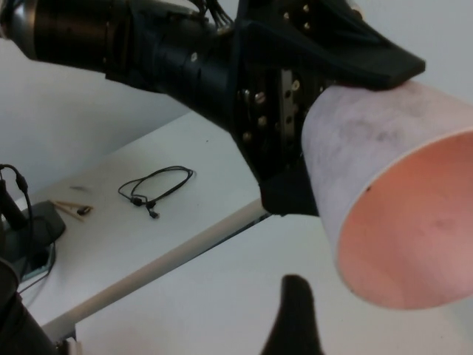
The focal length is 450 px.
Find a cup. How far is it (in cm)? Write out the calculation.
Position in the image: (355, 140)
Endpoints: (387, 91), (387, 307)
Apparent size = 307 − 91 = 216 px
Physical size ≈ 7.9 cm
Distance from the camera = focal length × physical size / apparent size = 450 × 7.9 / 216 = 16.5 cm
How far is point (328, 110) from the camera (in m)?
0.174
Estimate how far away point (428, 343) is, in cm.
39.4
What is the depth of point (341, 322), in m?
0.444
